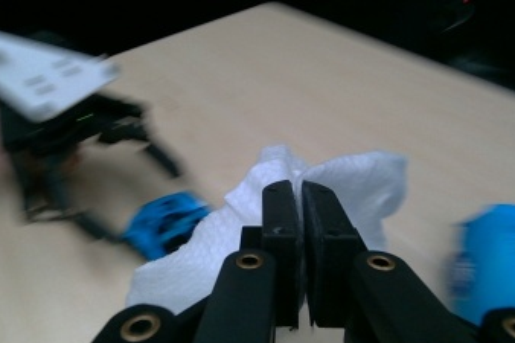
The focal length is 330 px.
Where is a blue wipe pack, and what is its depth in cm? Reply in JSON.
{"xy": [163, 221], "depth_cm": 27.3}
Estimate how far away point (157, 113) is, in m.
0.422
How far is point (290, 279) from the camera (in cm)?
7.4
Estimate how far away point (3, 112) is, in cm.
21.9
